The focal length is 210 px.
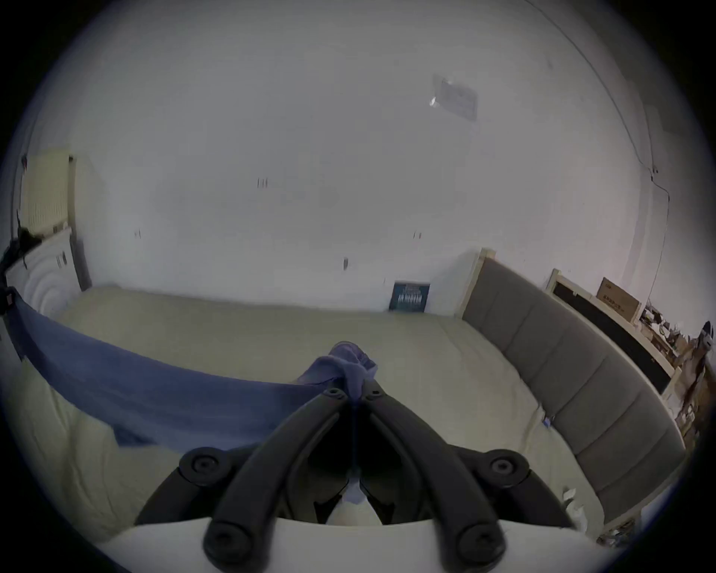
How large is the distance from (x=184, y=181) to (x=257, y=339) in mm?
658

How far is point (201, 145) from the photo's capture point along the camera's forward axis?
511 mm

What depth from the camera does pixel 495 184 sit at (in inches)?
30.32

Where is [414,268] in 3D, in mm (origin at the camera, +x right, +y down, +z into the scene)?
(247, -80, 901)

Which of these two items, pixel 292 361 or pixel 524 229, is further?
pixel 524 229

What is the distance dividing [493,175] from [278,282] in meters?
1.060

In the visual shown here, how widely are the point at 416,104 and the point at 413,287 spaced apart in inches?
30.39

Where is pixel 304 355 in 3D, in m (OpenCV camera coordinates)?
(-0.153, 0.192, 0.567)

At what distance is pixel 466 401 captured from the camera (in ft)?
1.526

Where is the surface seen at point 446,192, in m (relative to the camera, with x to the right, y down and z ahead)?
(0.362, -0.385, 0.764)

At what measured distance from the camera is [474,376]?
0.546m

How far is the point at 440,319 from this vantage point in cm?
85.9

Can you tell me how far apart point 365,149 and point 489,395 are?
0.879 meters

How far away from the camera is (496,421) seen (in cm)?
39.7

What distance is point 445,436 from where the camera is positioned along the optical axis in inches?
14.78

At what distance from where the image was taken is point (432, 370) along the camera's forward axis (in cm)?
57.3

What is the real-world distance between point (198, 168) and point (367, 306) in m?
0.891

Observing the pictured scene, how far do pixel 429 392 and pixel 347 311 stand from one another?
44.1 cm

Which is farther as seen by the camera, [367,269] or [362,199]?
[367,269]

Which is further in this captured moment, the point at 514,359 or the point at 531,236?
the point at 531,236

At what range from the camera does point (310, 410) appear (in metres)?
0.076
